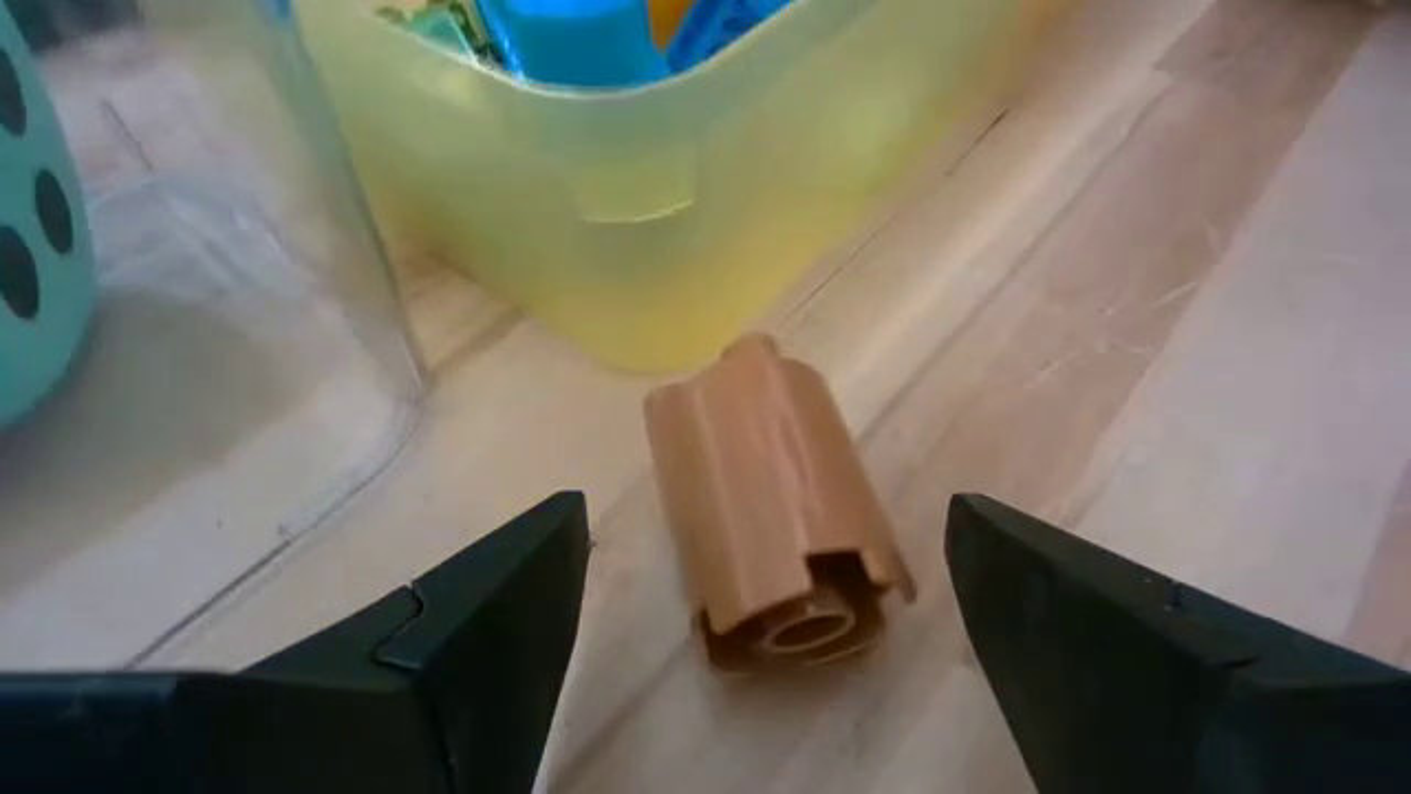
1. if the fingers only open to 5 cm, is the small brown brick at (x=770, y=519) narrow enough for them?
Yes
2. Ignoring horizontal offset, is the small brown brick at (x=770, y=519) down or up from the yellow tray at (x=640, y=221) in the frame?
Down
